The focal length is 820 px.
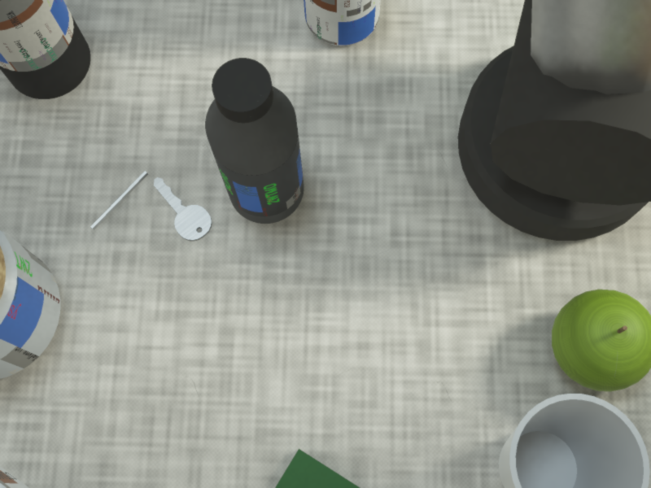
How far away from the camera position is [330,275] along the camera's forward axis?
1.750 ft

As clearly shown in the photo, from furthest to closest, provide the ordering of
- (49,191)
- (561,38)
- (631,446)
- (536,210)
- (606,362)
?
(49,191)
(536,210)
(606,362)
(631,446)
(561,38)

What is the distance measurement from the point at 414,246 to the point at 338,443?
135 millimetres

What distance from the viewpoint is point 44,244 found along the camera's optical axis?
21.36 inches

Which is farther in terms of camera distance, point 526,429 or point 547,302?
point 547,302

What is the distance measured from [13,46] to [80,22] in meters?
0.094

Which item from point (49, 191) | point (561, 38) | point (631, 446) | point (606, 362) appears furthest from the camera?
point (49, 191)

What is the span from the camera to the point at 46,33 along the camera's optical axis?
51.1cm

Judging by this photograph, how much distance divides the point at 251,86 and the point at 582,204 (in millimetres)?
225

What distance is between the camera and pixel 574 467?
493mm

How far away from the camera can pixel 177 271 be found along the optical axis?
536 mm

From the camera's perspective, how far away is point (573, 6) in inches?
13.87

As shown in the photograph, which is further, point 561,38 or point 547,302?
point 547,302

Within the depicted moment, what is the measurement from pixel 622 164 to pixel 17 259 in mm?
333

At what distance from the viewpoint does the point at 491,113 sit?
526 millimetres

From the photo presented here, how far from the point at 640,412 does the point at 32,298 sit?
371mm

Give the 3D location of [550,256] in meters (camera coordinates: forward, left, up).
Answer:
(0.535, -0.146, -0.008)

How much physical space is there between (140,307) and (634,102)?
1.044ft

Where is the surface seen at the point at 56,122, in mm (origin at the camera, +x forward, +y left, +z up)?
(568, 186, 84)

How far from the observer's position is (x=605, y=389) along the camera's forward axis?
479 millimetres

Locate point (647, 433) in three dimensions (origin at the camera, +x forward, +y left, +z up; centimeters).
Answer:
(50.2, -19.6, -11.5)

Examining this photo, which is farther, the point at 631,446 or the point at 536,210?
the point at 536,210

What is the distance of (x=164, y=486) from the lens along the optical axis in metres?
0.497
